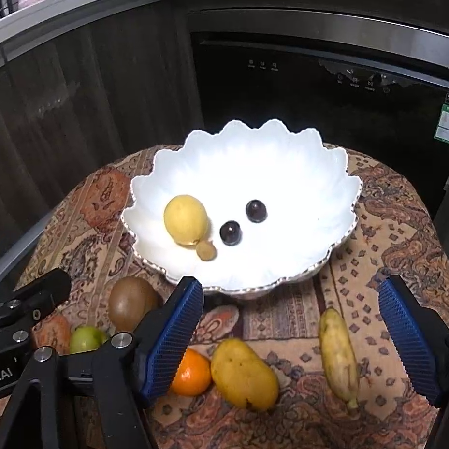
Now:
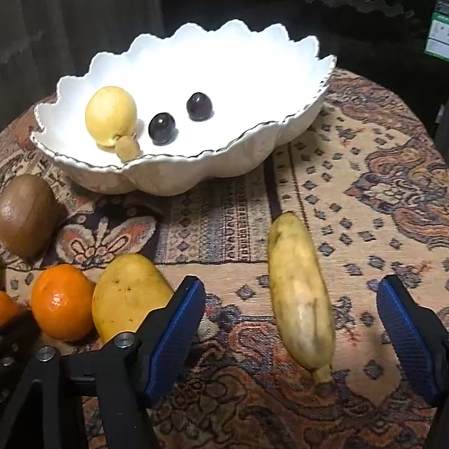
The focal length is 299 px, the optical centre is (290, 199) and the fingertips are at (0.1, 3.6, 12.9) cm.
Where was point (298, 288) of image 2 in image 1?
[339, 359]
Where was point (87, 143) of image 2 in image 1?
[169, 242]
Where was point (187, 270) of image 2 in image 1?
[267, 344]
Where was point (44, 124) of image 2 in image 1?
[134, 232]
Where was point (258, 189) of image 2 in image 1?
[308, 285]
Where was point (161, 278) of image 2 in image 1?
[255, 354]
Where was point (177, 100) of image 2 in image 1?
[237, 203]
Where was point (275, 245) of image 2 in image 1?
[324, 332]
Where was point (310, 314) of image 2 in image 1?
[346, 373]
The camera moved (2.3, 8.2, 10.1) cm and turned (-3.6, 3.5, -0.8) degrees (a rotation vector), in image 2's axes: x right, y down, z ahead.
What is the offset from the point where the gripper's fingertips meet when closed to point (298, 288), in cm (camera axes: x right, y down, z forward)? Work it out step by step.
In image 1: (339, 359)
Lens distortion: too large to triangulate
Depth by eye ≈ 14.4 cm
Right of the camera = (x − centre x) × depth / focal length = (298 − 290) × 14.4 / 299 = 0.4 cm
Down from the camera = (y − centre y) × depth / focal length = (288 − 199) × 14.4 / 299 = 4.3 cm
From the fingertips = (right, down, depth) − fingertips = (0.4, 4.3, 14.4) − (0.1, 3.6, 12.9) = (0.3, 0.7, 1.5) cm
Is that point where the fingertips would close? maybe
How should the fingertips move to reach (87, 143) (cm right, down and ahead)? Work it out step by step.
In image 1: (169, 242)
Lens distortion: too large to triangulate
Depth by eye ≈ 23.5 cm
Right of the camera ≈ -19.5 cm
Down from the camera ≈ -5.3 cm
From the fingertips = (right, down, depth) − fingertips = (-19.5, -5.3, 23.5) − (0.1, 3.6, 12.9) = (-19.6, -8.9, 10.6) cm
Is that point where the fingertips would close? no
